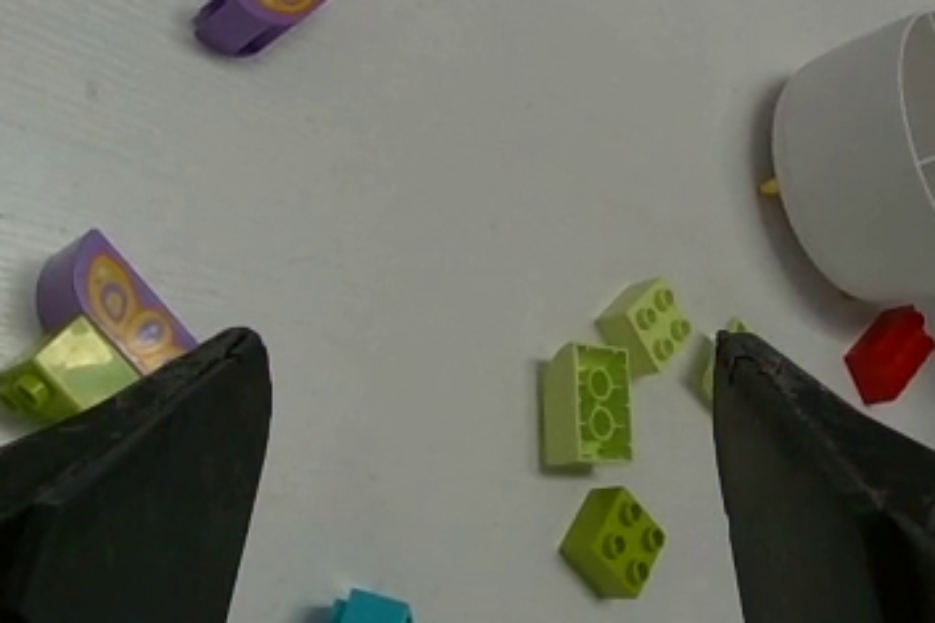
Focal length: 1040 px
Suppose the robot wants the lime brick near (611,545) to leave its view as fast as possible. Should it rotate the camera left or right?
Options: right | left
left
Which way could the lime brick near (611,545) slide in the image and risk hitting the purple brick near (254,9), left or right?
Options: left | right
left
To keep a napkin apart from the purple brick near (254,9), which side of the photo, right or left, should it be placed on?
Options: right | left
right
